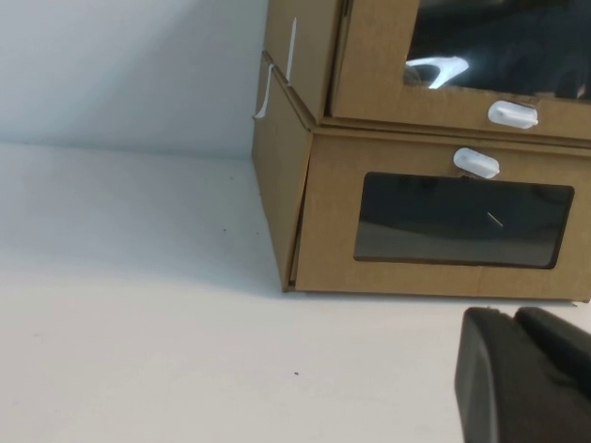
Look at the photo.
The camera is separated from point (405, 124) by 16.3 inches.
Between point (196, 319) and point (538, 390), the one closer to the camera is point (538, 390).
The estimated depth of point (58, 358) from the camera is 15.5 inches.
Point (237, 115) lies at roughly 29.2 inches from the camera.
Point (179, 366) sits 15.7 inches from the camera.
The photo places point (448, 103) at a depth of 15.9 inches.
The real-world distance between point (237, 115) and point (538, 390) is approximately 27.3 inches.
